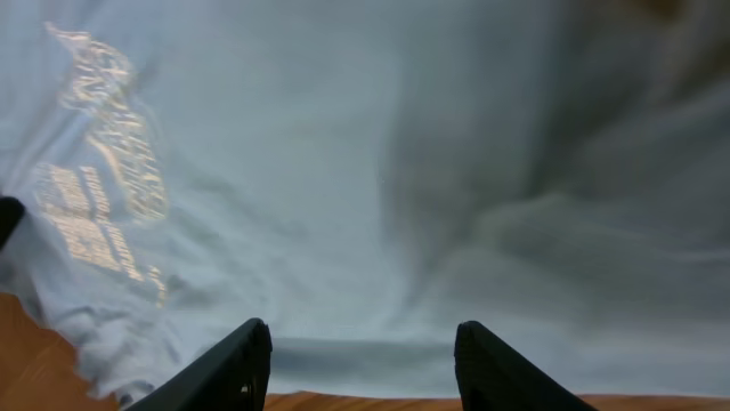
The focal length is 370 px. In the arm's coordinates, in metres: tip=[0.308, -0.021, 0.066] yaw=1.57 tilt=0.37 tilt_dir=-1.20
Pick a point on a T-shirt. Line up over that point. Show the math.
T-shirt: at (371, 171)
Spot straight below the gripper: (423, 197)
Offset right in the image ≈ -0.023 m
Offset up in the image ≈ 0.007 m
Image right, in the arm's axes = (cos(yaw), sin(yaw)) = (cos(1.57), sin(1.57)) = (0.001, 1.000)
Image up, in the arm's axes = (-sin(yaw), cos(yaw)) = (-1.000, 0.001)
Move = offset right · image right + offset up · image up = -0.023 · (0.001, 1.000) + 0.007 · (-1.000, 0.001) = (-0.007, -0.023) m
New position = tip + move = (0.308, -0.021) + (-0.007, -0.023) = (0.301, -0.044) m
Length of the move = √((-0.007)² + (-0.023)²) = 0.024 m
Lined up before the move (within 0.02 m)? 0.024 ≥ 0.02, so no
